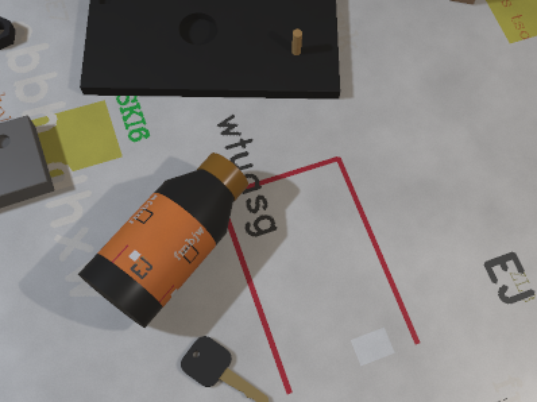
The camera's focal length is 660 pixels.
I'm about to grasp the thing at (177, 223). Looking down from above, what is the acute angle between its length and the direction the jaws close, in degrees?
55
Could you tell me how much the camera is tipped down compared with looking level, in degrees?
68
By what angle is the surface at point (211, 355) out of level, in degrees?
0
